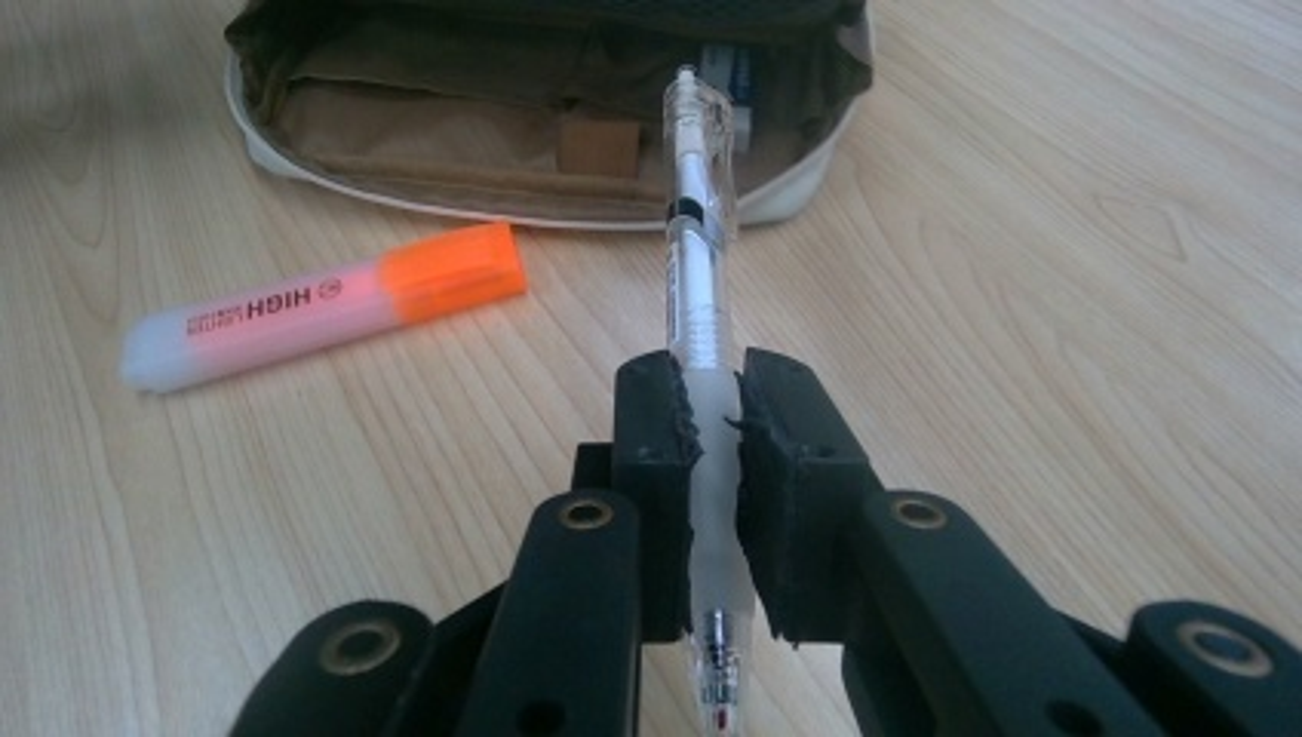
Prompt: Next: overall length of the orange highlighter. [centimeters]
Response: 12.0

Prompt: From where this photo was taken, how far away is the pen at (698,112) in centimeters?
Response: 14.7

Prompt: In the real world, how wide is the orange highlighter in centimeters?
Response: 2.1

Prompt: Can you tell me whether the orange highlighter or the pouch is closer to the camera?
Response: orange highlighter

